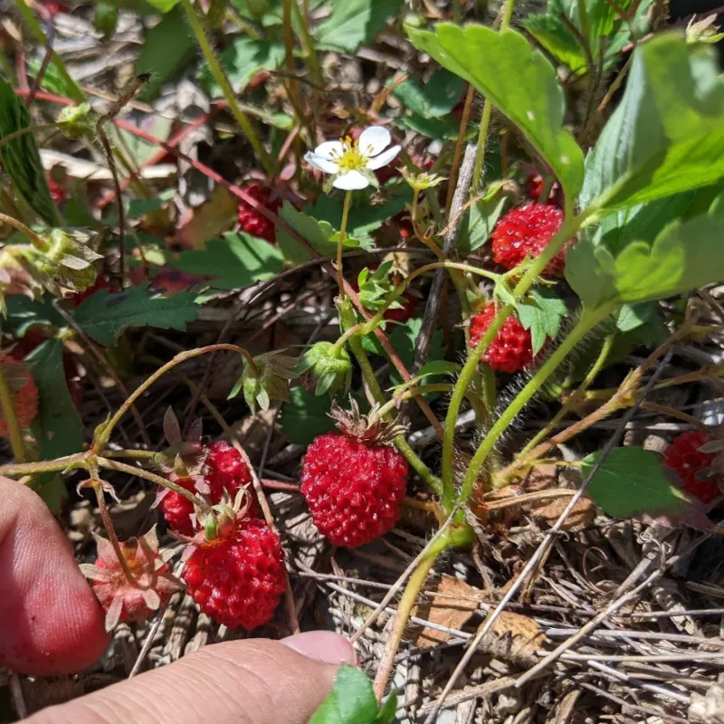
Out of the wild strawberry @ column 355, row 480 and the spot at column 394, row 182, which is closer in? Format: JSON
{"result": "wild strawberry @ column 355, row 480"}
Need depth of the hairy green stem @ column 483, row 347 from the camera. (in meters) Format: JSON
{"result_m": 0.131}
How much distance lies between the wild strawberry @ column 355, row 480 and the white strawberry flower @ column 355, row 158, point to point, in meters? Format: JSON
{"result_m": 0.045}
